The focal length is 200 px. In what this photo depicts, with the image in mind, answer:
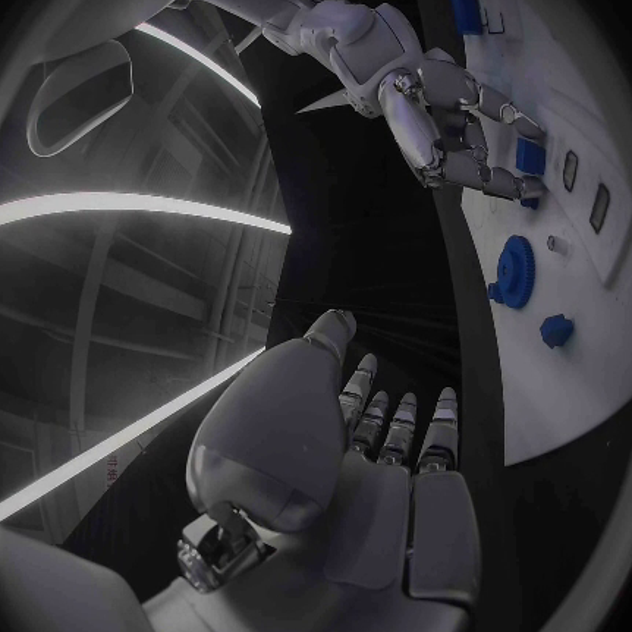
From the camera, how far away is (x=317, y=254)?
4.997 feet

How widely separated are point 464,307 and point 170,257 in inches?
96.71

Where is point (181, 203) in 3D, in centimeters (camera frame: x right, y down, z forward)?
(-103.9, -72.3, 125.1)

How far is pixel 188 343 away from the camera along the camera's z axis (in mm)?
2050

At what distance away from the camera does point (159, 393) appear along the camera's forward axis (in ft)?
5.851

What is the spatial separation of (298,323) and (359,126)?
115.2cm

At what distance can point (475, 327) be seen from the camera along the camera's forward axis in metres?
0.274

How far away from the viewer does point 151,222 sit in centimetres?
158.9

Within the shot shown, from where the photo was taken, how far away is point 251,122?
99.24 inches

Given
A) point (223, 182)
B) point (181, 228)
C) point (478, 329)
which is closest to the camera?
point (478, 329)

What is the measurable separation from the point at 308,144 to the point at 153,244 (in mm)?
1743

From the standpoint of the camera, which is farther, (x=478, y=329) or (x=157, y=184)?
(x=157, y=184)

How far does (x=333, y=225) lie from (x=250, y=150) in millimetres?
2118

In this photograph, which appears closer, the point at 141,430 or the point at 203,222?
the point at 141,430

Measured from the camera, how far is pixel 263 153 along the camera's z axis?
2.493 m

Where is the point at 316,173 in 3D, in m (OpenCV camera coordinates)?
(0.007, -0.862, 1.374)

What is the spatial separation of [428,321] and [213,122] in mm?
3113

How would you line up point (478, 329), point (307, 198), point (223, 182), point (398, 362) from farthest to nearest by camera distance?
point (223, 182) → point (307, 198) → point (398, 362) → point (478, 329)

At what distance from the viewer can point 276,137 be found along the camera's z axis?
4.274 ft

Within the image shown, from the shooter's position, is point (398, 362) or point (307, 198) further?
point (307, 198)

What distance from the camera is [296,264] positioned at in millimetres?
1571

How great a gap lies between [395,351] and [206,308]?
2008 millimetres

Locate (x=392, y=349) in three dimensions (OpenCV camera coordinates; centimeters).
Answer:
(38.4, 13.2, 95.6)
